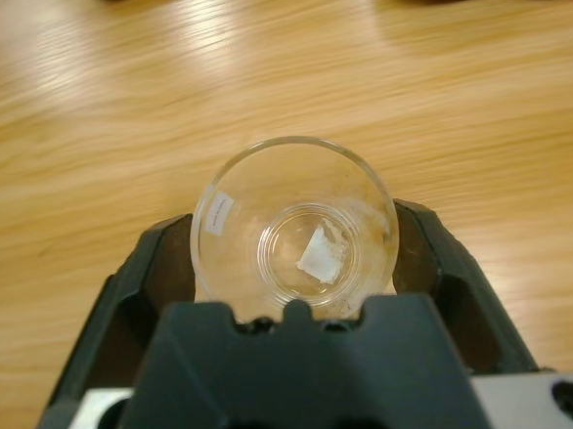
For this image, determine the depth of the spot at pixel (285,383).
The depth is 4.3 cm.
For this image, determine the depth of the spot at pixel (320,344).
The depth is 4.8 cm.
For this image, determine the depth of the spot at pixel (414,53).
The depth is 19.4 cm.
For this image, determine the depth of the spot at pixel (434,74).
The depth is 18.9 cm.
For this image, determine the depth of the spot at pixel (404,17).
The depth is 20.0 cm.
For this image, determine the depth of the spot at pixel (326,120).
The depth is 19.5 cm.
